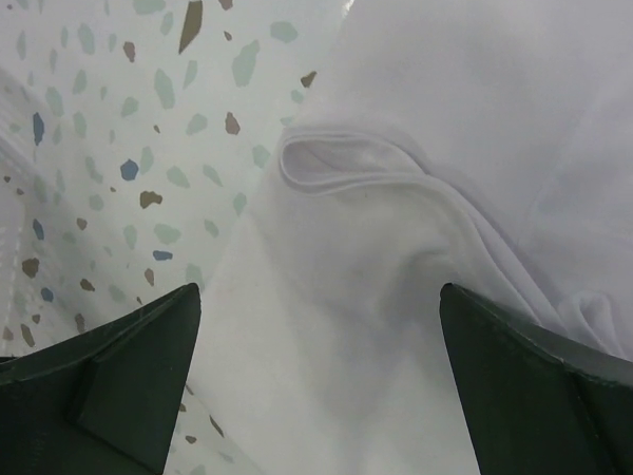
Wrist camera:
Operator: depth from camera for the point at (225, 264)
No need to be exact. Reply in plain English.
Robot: Depth: 9 in.
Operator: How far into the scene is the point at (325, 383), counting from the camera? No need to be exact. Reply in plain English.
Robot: Around 8 in.
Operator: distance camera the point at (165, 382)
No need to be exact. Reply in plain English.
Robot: 5 in from the camera.
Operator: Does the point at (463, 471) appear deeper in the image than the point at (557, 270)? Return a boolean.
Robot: true
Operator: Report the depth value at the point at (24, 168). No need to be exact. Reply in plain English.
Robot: That's 12 in.
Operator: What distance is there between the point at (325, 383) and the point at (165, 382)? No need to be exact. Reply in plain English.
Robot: Estimated: 4 in.
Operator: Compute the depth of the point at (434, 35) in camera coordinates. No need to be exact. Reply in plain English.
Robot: I'd estimate 6 in.
